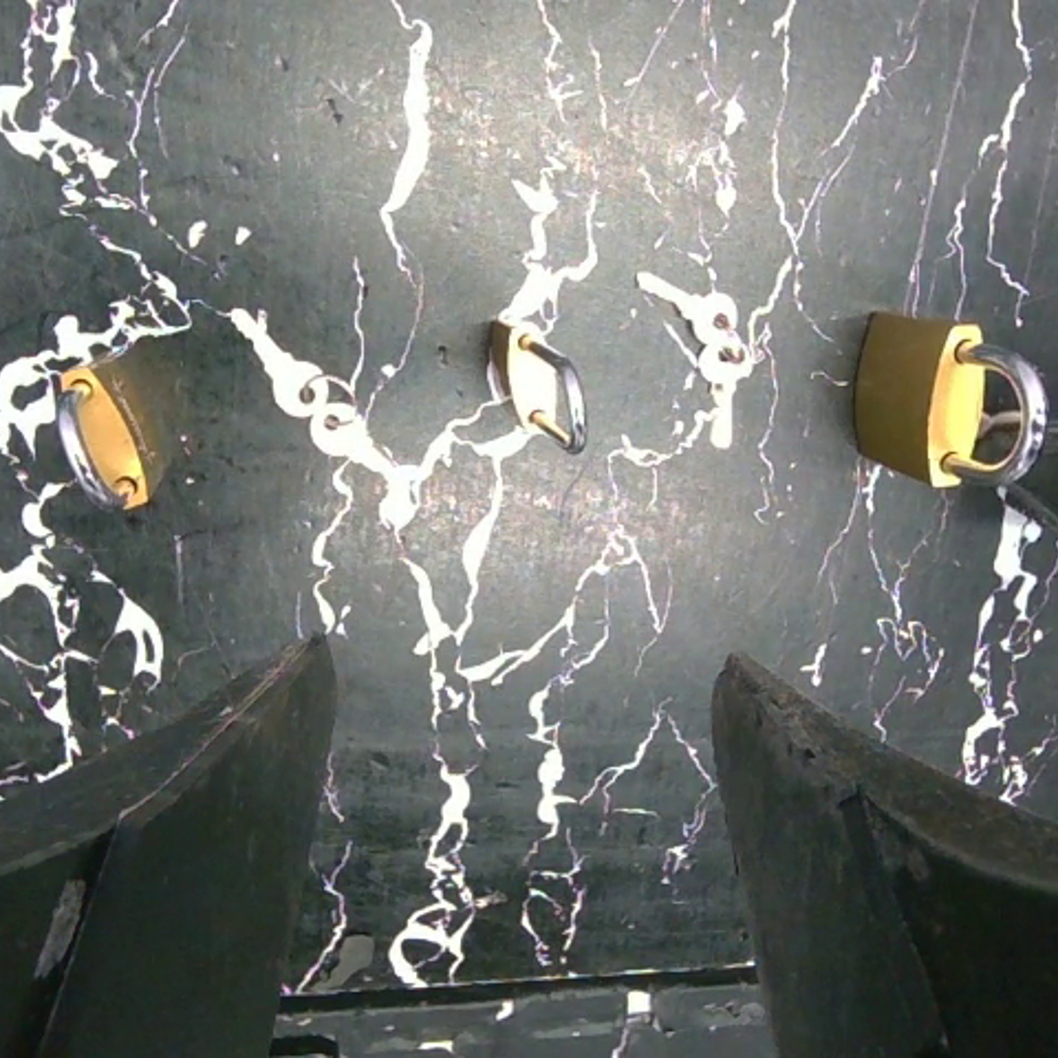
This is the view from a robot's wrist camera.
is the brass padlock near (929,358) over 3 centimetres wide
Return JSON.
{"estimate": true}
